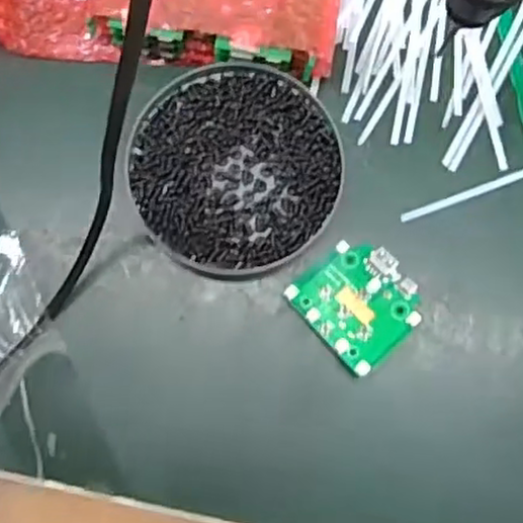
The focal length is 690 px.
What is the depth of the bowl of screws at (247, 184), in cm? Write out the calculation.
Opposite edges: (234, 60), (234, 281)
Physical size ≈ 11.9 cm
Size in pixels = 281 - 60 = 221 px
Distance from the camera = focal length · physical size / size in pixels = 690 · 11.9 / 221 = 37.2 cm
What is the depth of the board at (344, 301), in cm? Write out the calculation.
Opposite edges: (317, 261), (395, 349)
Physical size ≈ 6.1 cm
Size in pixels = √((395 - 317)² + (349 - 261)²) = 118 px
Distance from the camera = focal length · physical size / size in pixels = 690 · 6.1 / 118 = 35.7 cm
